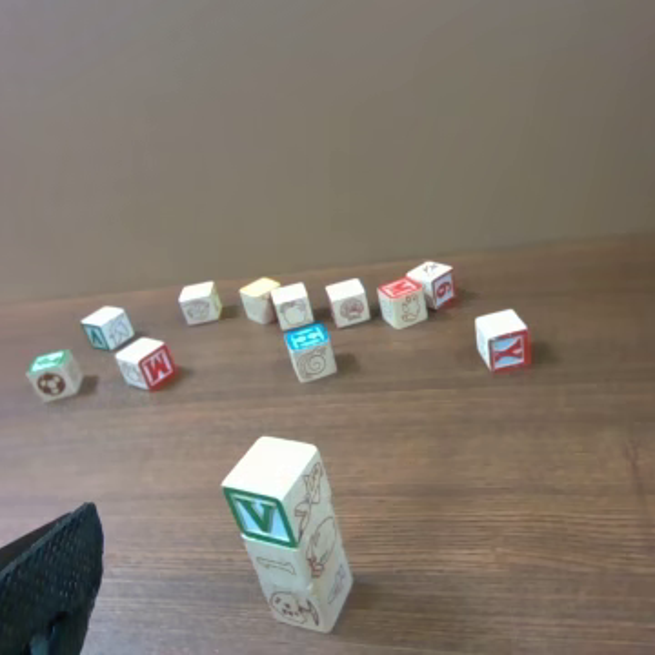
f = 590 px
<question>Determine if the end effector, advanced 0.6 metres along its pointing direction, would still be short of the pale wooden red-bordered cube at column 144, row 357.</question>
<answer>No</answer>
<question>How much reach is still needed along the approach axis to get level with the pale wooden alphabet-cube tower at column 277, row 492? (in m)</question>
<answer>0.108</answer>
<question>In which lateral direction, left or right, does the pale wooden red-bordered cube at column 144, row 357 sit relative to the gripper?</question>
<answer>left</answer>
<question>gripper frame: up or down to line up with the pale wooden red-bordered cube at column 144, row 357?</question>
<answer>down</answer>
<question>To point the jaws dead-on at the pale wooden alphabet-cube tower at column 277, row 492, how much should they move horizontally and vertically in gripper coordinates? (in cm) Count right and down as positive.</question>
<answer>(-4.3, 8.2)</answer>
